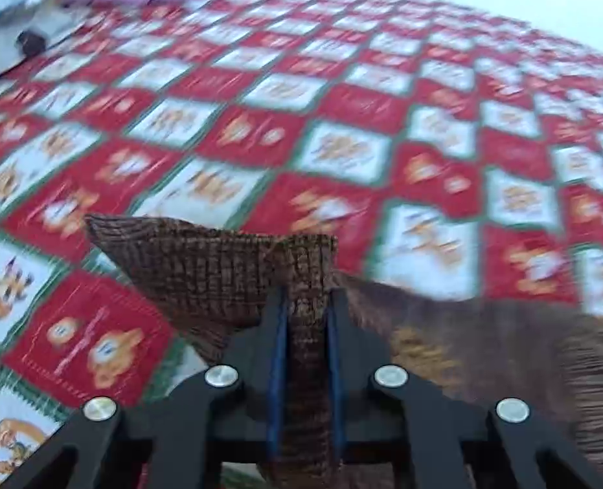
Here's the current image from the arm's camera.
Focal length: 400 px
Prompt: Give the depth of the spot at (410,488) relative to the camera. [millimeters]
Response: about 51 mm

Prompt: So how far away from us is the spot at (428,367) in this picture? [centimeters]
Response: about 21.9 cm

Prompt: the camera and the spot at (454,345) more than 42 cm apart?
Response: no

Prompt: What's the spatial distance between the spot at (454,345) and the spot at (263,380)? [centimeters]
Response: about 18.8 cm

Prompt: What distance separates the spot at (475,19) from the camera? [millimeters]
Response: about 870 mm

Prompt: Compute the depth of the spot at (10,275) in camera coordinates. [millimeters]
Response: about 231 mm

